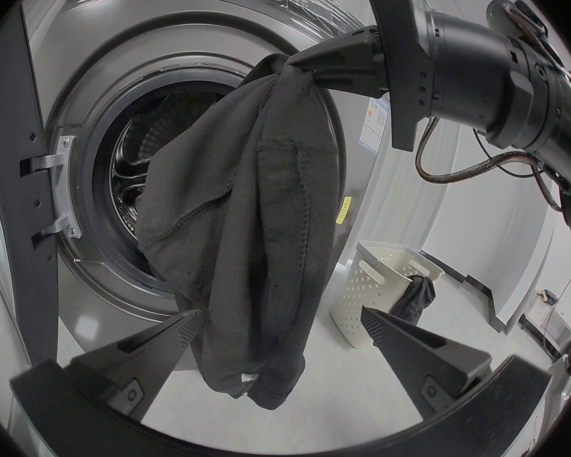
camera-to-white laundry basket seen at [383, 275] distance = 18.3 inches
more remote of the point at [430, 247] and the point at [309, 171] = the point at [430, 247]
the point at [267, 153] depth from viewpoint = 3.2 inches
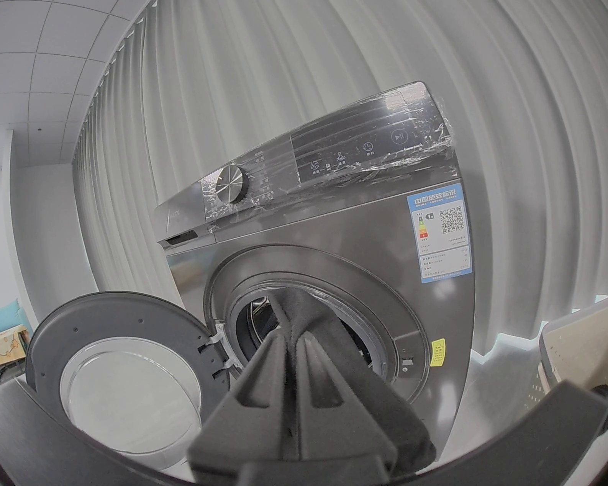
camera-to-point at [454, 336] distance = 9.1 inches
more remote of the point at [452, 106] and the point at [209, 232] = the point at [452, 106]
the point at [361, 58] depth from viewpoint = 18.9 inches
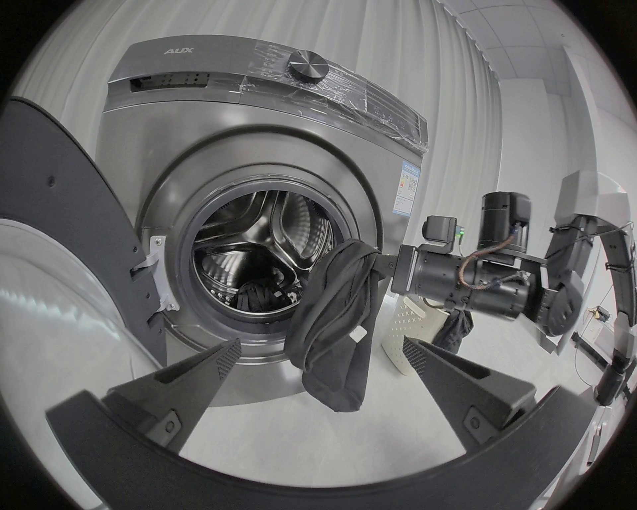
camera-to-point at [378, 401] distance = 18.7 inches
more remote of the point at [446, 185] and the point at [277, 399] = the point at [446, 185]
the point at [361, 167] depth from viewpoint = 10.7 inches
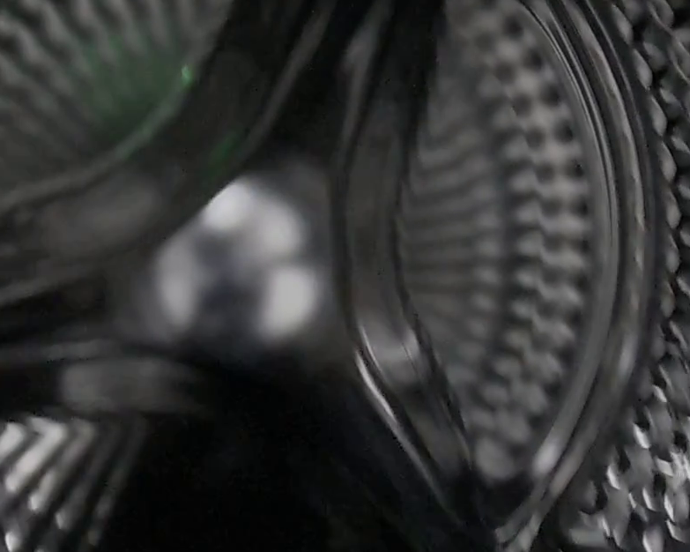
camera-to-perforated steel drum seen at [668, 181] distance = 10.3 inches
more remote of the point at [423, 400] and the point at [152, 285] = the point at [423, 400]
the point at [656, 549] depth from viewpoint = 8.3 inches
